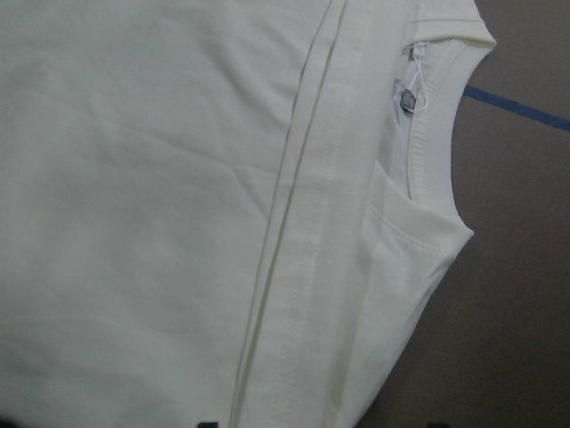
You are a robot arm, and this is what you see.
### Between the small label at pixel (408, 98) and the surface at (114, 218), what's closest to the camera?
surface at (114, 218)

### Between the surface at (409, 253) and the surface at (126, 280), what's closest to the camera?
surface at (126, 280)

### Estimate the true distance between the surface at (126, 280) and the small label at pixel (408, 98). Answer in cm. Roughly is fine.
21

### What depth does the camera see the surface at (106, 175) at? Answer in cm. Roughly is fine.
22

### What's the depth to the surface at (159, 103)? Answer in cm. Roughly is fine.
24

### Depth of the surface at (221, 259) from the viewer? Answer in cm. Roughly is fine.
21

